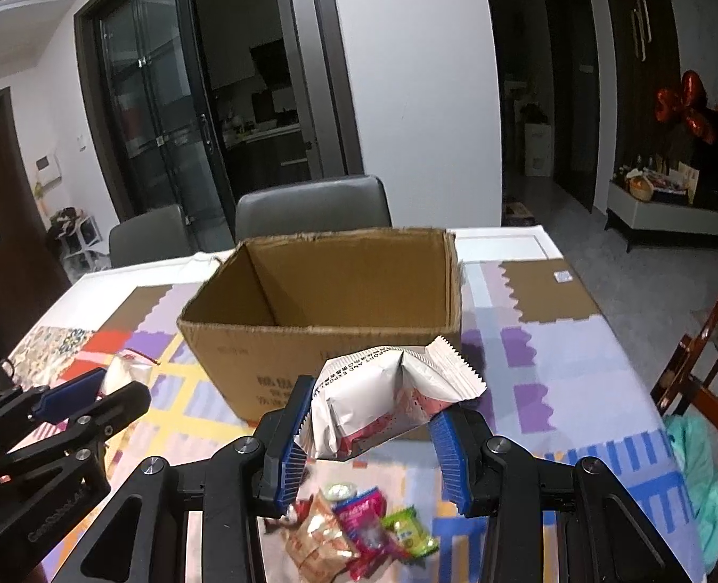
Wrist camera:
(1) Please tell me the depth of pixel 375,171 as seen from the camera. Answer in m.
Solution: Approximately 1.321 metres.
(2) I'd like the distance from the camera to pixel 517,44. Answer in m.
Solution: Approximately 2.548 metres.
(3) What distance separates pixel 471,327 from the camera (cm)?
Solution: Approximately 40.1 centimetres.
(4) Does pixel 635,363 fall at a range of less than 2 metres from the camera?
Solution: Yep.
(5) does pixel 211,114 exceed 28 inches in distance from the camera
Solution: Yep.
